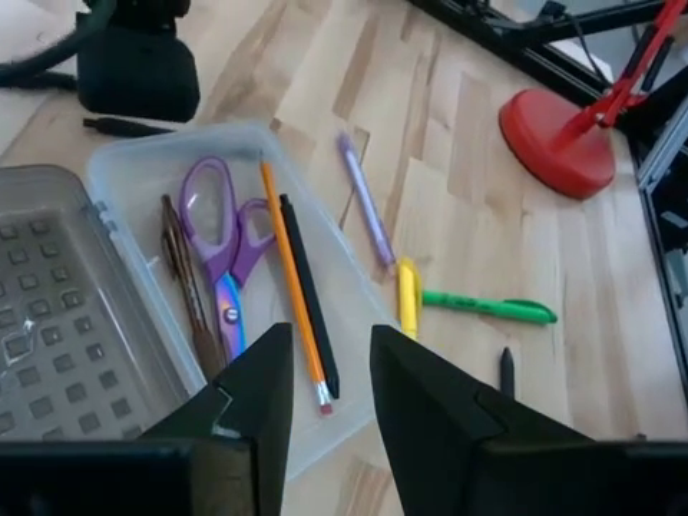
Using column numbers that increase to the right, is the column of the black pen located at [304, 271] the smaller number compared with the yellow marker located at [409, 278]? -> yes
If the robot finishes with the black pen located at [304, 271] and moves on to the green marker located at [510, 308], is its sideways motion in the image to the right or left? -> right
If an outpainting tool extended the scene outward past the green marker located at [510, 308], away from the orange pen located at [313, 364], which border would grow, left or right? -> right
